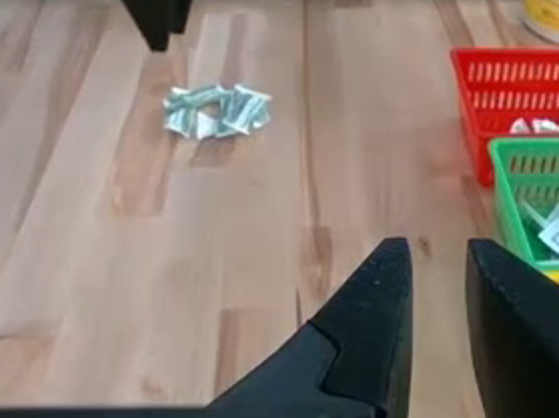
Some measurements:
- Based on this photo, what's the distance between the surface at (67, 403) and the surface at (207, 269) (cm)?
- 10.6 cm
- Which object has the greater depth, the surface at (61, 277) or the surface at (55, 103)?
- the surface at (55, 103)
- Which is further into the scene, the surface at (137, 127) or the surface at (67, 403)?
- the surface at (137, 127)
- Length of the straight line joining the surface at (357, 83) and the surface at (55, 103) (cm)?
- 24.5 cm
